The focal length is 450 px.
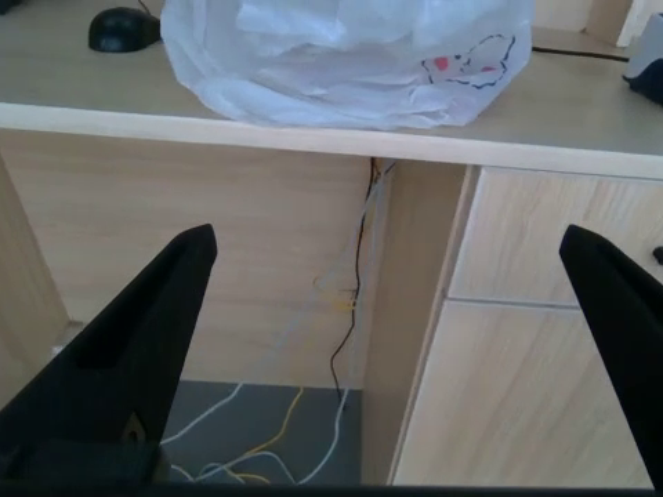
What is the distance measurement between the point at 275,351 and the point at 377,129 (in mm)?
901

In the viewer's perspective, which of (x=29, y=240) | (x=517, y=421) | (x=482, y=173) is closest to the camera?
(x=482, y=173)

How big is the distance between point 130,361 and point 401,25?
0.25 metres

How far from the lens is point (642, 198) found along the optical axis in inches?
12.29

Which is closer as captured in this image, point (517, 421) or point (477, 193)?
point (477, 193)

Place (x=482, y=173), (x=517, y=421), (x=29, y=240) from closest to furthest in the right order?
(x=482, y=173) → (x=517, y=421) → (x=29, y=240)

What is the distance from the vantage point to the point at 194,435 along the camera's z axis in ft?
3.52

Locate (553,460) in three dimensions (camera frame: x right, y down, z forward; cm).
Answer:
(27.5, 26.2, 52.8)

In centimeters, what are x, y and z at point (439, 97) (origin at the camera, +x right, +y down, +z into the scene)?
(7.2, -9.8, 28.9)

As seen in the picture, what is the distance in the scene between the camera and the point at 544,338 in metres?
0.41

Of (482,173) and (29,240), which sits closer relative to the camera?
(482,173)

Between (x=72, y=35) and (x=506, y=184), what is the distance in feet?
1.48

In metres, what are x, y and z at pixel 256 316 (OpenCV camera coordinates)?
(-0.167, 0.159, 1.040)

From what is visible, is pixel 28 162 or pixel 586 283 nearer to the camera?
pixel 586 283

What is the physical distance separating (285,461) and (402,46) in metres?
0.99

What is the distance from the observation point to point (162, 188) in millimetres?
853

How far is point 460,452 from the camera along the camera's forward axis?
52.0 centimetres

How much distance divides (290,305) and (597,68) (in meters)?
0.73

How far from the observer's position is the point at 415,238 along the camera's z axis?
0.50 meters

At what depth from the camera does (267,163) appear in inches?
31.37

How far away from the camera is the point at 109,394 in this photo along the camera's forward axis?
0.252ft

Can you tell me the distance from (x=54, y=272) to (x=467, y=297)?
37.91 inches

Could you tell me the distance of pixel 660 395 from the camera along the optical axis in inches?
3.29
